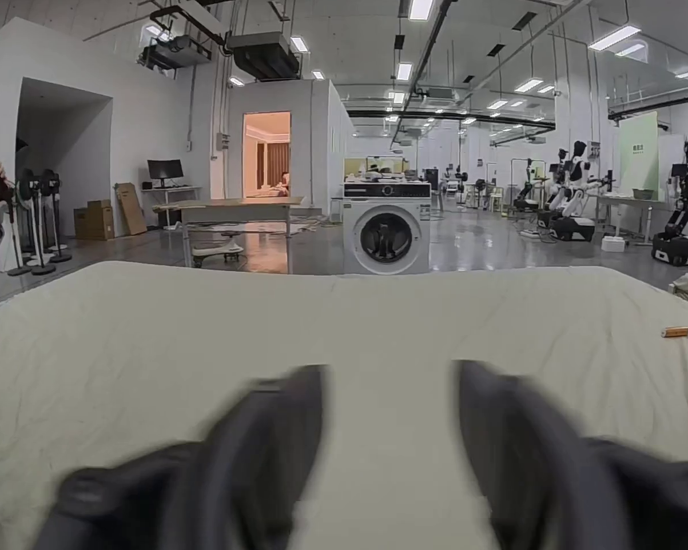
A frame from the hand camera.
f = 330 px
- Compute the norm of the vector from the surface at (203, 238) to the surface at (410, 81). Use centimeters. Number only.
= 627.9
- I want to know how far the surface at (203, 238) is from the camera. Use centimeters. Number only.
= 523.6
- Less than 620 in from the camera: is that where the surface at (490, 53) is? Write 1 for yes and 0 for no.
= 1
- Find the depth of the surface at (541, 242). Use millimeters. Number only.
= 4117
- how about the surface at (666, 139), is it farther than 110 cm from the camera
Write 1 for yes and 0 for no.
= 1
